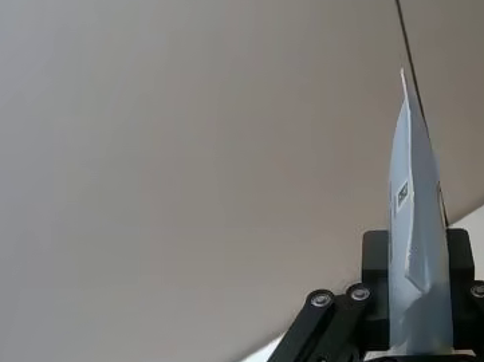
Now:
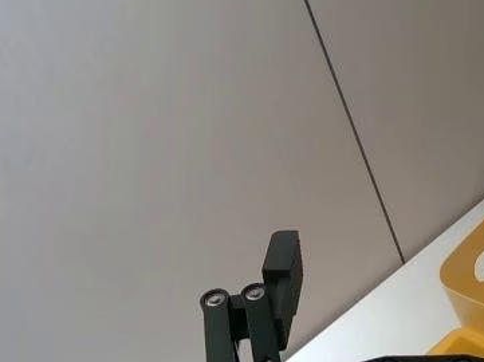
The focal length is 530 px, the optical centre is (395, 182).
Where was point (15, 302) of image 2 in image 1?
[89, 214]
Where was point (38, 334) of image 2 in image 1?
[106, 248]
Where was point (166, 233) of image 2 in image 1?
[231, 166]
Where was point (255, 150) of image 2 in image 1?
[321, 95]
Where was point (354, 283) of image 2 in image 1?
hidden
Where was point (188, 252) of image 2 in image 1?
[249, 188]
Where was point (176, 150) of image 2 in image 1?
[248, 85]
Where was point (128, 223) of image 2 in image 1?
[197, 151]
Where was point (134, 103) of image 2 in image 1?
[215, 34]
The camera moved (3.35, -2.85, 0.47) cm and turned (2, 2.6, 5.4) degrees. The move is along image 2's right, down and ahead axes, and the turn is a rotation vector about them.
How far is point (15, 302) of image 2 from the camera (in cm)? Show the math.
Same point in image 1: (89, 214)
Lens distortion: too large to triangulate
Estimated depth ≈ 40.6 cm
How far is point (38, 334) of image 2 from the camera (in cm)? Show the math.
Same point in image 1: (106, 248)
Lens distortion: too large to triangulate
Estimated depth ≈ 42.2 cm
